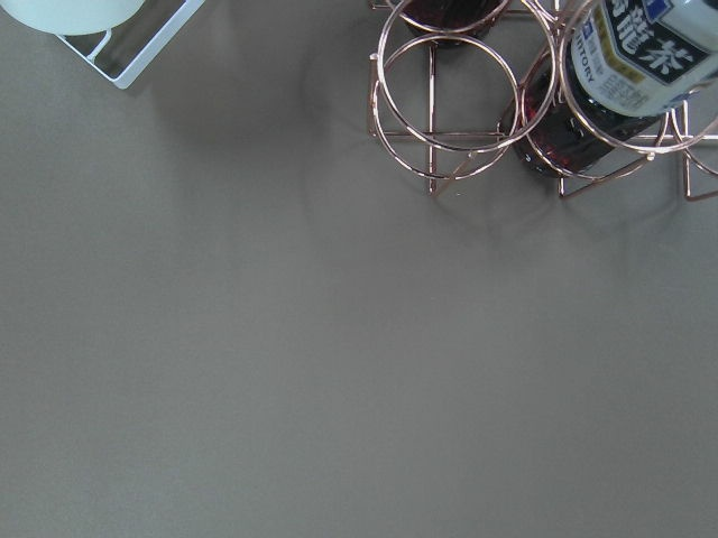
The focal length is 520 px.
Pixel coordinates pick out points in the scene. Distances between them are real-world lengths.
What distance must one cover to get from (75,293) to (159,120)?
0.13 metres

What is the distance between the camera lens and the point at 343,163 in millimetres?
361

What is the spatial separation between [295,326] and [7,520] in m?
0.23

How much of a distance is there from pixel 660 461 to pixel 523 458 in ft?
0.30

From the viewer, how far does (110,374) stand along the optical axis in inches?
13.95

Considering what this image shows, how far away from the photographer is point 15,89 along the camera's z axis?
1.192ft

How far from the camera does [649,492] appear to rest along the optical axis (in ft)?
1.15

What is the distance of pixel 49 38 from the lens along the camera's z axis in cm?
36.5

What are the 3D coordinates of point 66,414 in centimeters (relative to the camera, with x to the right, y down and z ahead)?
(-19.9, 9.7, 35.3)

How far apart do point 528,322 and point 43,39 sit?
39.2 cm

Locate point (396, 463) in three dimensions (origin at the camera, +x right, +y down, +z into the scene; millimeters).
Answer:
(25, 129, 351)

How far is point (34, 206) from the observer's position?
35.9 cm

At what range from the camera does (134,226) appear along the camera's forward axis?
0.36 metres

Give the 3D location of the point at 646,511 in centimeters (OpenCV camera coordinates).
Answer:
(19.3, 16.2, 35.0)

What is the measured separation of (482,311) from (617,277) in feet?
0.31

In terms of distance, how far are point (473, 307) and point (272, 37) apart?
0.23 m

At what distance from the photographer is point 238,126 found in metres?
0.36

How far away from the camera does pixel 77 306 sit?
35.6 centimetres
